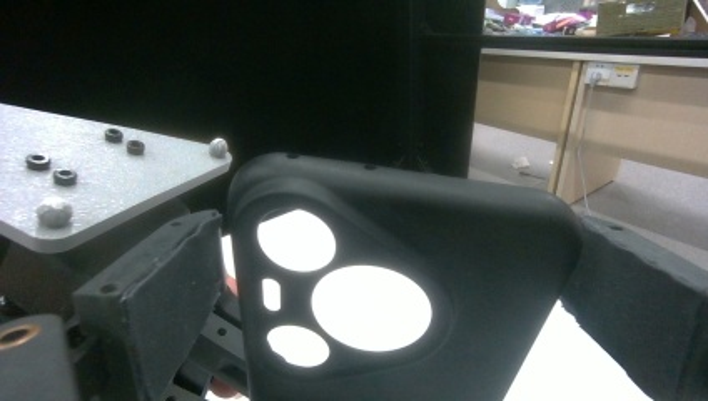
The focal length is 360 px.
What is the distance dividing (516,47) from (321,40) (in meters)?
0.641

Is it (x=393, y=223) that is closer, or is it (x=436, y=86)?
(x=393, y=223)

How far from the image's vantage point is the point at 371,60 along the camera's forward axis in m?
1.414

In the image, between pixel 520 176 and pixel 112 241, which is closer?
pixel 112 241

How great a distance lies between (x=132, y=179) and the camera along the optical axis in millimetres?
108

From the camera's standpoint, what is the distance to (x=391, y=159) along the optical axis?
165.5 cm

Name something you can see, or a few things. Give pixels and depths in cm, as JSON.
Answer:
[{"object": "grey plate", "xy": [91, 186], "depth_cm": 9.9}, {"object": "case", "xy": [401, 243], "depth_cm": 8.3}]

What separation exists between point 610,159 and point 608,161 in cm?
1.1

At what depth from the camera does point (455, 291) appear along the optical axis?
0.285ft

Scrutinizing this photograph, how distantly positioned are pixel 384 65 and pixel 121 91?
93.0 centimetres

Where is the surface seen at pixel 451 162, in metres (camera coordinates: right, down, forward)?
(0.411, -0.162, 1.533)

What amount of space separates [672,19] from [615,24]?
0.547 feet

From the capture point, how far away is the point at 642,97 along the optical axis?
1.297 meters

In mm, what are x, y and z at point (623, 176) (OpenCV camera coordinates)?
(1473, -137, 1971)

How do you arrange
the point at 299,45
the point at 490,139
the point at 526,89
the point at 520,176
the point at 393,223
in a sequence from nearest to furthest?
1. the point at 393,223
2. the point at 299,45
3. the point at 526,89
4. the point at 520,176
5. the point at 490,139

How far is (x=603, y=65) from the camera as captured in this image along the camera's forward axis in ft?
4.407

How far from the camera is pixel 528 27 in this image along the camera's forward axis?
1.753 m

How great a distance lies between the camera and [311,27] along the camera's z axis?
4.061 feet
